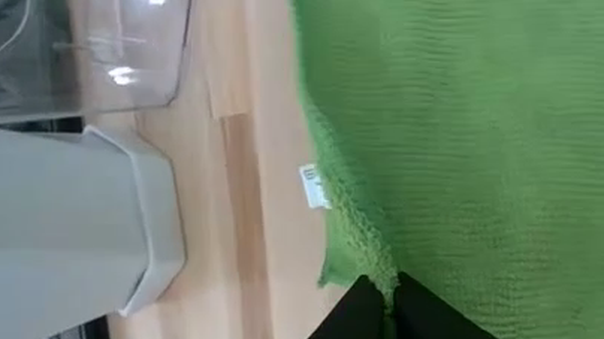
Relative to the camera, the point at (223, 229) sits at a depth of 0.28 meters.
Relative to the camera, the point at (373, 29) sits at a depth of 0.16 meters.
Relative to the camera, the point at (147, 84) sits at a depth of 0.33 meters.
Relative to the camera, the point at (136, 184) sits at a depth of 0.30 meters.
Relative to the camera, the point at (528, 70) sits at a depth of 0.13 meters.
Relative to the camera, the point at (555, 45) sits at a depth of 0.13 meters.
